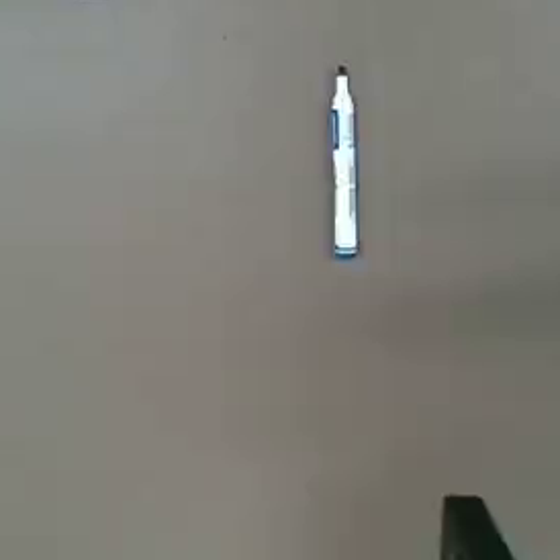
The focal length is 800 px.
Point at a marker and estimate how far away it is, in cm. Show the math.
Pixel: (342, 105)
Endpoints: (342, 66), (346, 258)
Size in pixels = √((346 − 342)² + (258 − 66)²) = 192 px
Real size ≈ 13.7 cm
Distance from the camera = focal length × real size / size in pixels = 800 × 13.7 / 192 = 57.1 cm
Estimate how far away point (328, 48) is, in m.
0.562
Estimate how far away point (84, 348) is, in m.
0.607
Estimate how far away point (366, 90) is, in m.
0.565
